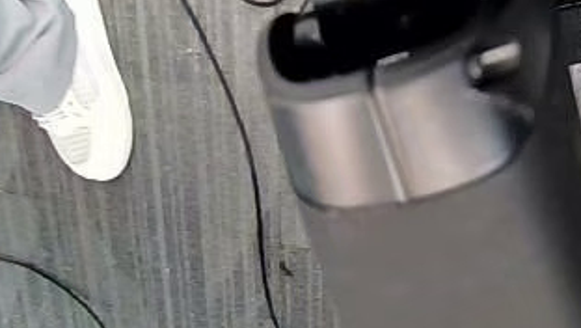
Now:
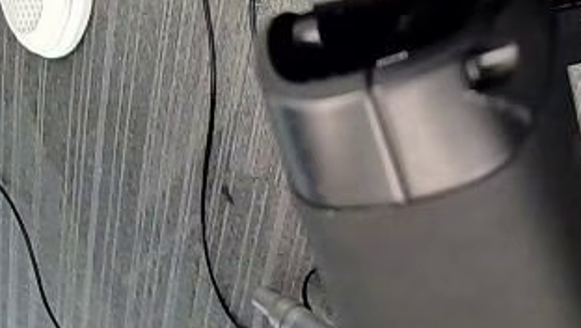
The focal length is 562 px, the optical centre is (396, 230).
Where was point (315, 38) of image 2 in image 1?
on the gripper
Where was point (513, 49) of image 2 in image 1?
on the gripper
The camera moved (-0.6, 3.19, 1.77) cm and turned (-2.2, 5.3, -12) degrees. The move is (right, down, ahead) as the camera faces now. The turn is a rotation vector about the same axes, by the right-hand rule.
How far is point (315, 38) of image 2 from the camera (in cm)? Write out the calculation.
In image 1: it moves with the camera, so can't triangulate
Depth ≈ 5.1 cm
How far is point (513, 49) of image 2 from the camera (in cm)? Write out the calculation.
In image 1: it moves with the camera, so can't triangulate
Depth ≈ 4.7 cm
